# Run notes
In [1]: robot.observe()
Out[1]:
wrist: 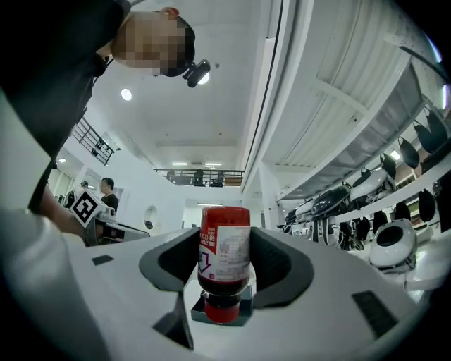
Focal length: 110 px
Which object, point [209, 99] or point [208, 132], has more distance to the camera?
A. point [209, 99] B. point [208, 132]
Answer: B
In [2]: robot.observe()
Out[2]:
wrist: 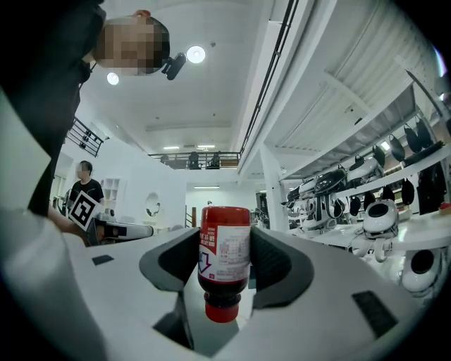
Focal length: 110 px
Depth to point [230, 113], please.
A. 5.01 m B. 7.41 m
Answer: A
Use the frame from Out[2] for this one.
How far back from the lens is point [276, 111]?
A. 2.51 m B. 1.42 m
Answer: B
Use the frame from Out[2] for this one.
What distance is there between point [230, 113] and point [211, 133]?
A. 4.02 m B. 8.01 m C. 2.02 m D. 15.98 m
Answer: C
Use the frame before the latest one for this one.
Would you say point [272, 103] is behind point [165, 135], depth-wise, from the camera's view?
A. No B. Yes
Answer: A
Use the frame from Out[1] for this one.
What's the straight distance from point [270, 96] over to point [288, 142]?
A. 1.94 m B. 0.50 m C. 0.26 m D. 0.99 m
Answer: D
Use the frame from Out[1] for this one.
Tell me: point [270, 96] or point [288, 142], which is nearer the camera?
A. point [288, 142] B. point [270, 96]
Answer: B
